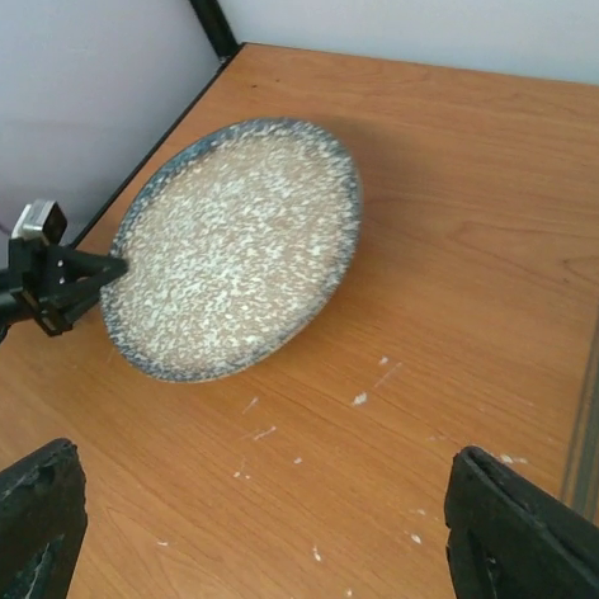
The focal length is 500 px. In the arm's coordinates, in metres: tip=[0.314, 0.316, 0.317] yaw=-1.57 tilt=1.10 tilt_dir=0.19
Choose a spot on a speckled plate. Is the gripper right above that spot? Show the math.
Speckled plate: pixel (239, 236)
Spot straight below the gripper: (421, 572)
Offset right in the image ≈ -0.112 m
Offset up in the image ≈ 0.269 m
Image right, in the arm's axes = (cos(yaw), sin(yaw)) = (cos(-1.57), sin(-1.57)) = (0.001, -1.000)
Image up, in the arm's axes = (-sin(yaw), cos(yaw)) = (1.000, 0.001)
Move = offset right · image right + offset up · image up = -0.112 · (0.001, -1.000) + 0.269 · (1.000, 0.001) = (0.269, 0.112) m
Target = tip + move = (0.314, 0.316) + (0.269, 0.112) = (0.583, 0.428) m
Length of the move = √(0.269² + 0.112²) = 0.291 m
Lined up (within 0.02 m)? 0.291 ≥ 0.02, so no
